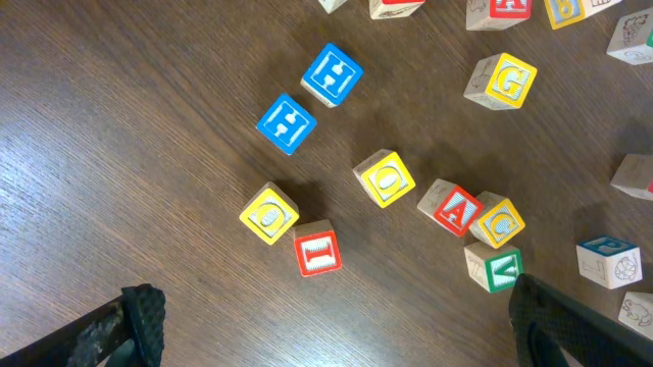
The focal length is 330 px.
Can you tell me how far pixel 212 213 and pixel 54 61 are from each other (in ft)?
0.489

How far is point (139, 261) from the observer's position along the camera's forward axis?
0.833 ft

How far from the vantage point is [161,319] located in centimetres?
9.1

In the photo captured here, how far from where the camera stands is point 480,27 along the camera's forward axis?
0.245 m

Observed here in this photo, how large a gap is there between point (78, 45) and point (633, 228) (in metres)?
0.478

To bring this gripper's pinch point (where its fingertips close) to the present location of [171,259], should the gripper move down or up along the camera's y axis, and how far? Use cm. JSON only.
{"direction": "down", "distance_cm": 2.5}

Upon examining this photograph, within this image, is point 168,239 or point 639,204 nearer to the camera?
point 168,239

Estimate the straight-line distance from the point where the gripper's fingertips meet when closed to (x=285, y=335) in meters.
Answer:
0.208

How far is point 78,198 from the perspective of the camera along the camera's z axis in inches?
9.50

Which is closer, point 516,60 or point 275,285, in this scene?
point 516,60

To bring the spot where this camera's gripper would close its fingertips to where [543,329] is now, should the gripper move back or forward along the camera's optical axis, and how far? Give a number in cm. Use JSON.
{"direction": "back", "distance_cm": 2.0}

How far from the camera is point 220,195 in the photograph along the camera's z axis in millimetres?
253

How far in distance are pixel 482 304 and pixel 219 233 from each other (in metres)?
0.236

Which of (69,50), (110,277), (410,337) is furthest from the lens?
(410,337)

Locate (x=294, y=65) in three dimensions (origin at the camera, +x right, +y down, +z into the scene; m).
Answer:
(-0.024, -0.087, 0.244)

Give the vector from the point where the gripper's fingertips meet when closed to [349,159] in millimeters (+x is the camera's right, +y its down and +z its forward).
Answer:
(19, -53, 165)

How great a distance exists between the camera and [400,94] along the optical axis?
10.10 inches

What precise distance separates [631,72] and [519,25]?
0.109 metres

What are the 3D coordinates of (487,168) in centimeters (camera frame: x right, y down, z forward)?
(13.3, -1.3, 27.5)

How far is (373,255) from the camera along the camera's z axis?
275 millimetres

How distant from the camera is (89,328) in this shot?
0.222 feet

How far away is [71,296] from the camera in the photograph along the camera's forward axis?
0.252 metres

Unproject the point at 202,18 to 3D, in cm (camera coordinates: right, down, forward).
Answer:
(-8.8, -11.7, 23.2)

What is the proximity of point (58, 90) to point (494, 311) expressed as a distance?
390 mm

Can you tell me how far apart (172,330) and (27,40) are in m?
0.234

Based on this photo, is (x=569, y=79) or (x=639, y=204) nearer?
(x=569, y=79)

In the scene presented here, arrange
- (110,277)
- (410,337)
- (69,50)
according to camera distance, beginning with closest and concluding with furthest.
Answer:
(69,50), (110,277), (410,337)
